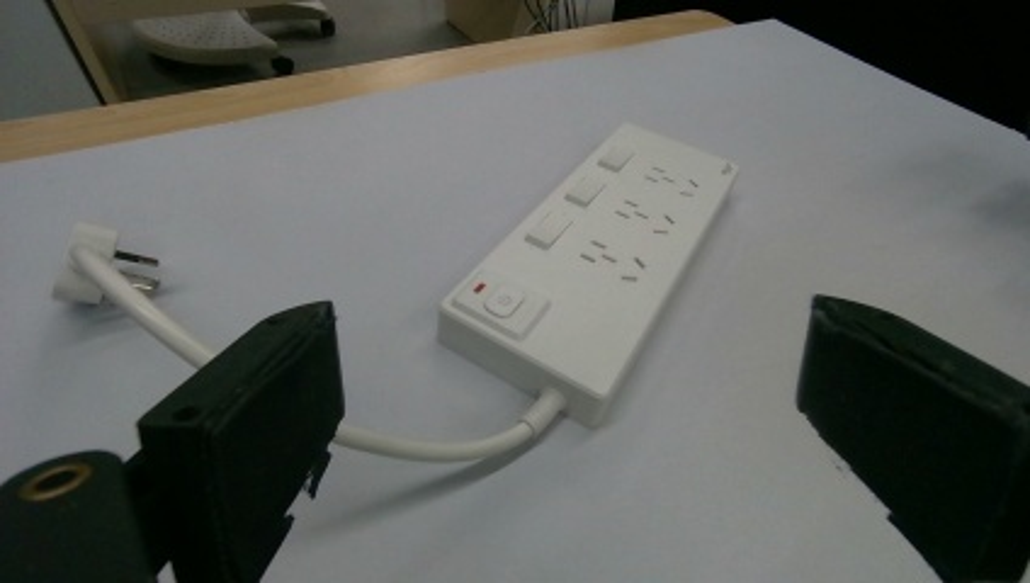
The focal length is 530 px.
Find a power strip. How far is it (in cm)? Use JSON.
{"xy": [547, 314], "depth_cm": 23.9}
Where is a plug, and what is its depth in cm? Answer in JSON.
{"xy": [76, 290], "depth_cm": 22.5}
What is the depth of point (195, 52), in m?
1.503
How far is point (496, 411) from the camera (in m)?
0.231
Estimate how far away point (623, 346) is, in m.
0.232
